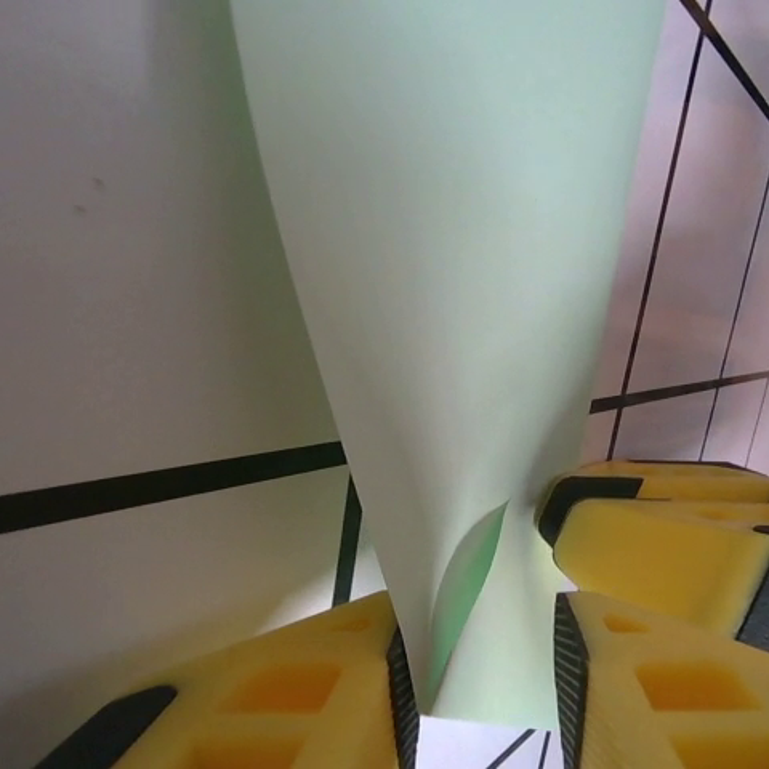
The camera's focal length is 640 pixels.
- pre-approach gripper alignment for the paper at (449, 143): Left by 1 centimeter, then up by 6 centimeters
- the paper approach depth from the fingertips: 3 centimeters
